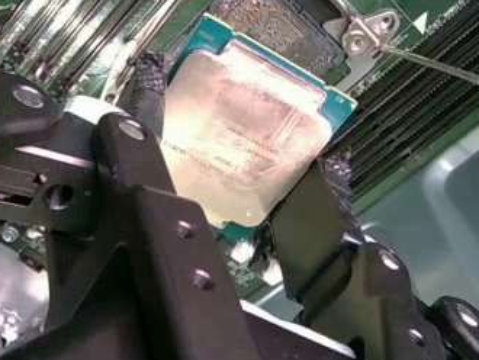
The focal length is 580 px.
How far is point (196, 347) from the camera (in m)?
0.068
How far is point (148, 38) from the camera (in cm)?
21.5
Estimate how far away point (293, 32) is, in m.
0.214
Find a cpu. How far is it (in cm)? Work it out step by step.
Position in the image: (254, 119)
Edge pixels: (165, 90), (303, 173)
Span in pixels = sqrt((303 - 165)^2 + (173 - 90)^2) = 161 px
True span ≈ 4.2 cm
Depth = focal length * true span / span in pixels = 580 * 4.2 / 161 = 15.1 cm
